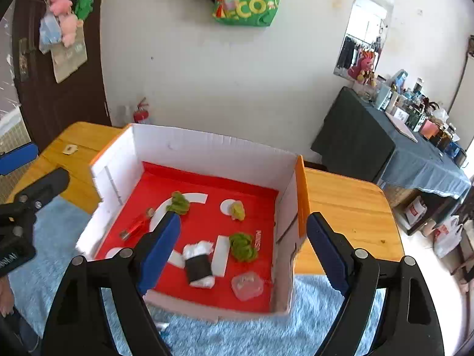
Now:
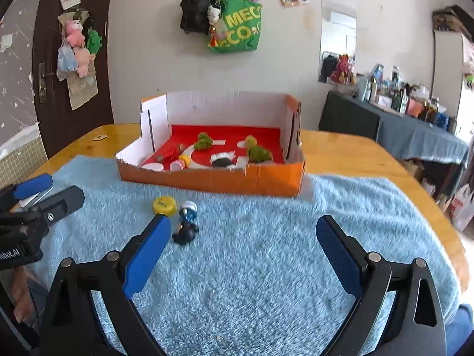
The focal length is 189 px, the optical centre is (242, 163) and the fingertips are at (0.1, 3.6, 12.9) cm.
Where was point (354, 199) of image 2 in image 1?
[332, 314]
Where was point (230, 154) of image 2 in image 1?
[208, 247]
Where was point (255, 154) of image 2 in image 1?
[238, 251]
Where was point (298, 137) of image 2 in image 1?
[293, 256]
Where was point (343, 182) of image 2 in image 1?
[328, 291]
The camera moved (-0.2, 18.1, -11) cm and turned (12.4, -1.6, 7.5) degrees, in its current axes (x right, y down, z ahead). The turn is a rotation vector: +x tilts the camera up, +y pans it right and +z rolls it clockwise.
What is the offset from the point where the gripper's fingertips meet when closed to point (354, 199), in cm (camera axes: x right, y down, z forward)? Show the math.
Match in image 1: (332, 314)
Lens distortion: too large to triangulate
Estimated depth ≈ 23.8 cm
Right of the camera ≈ 16.4 cm
Down from the camera ≈ 5.3 cm
Offset = (right, down, depth) - fingertips = (16.4, 5.3, 23.8) - (0.1, 3.6, 12.9) = (16.3, 1.7, 10.9) cm
Between the fingers? no
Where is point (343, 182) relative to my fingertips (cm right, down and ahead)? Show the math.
Match in image 1: (328, 291)
Lens distortion: too large to triangulate
Estimated depth ≈ 27.5 cm
Right of the camera ≈ 16.4 cm
Down from the camera ≈ 3.1 cm
Offset = (right, down, depth) - fingertips = (16.4, 3.1, 27.5) - (0.1, 3.6, 12.9) = (16.3, -0.5, 14.6) cm
Between the fingers? no
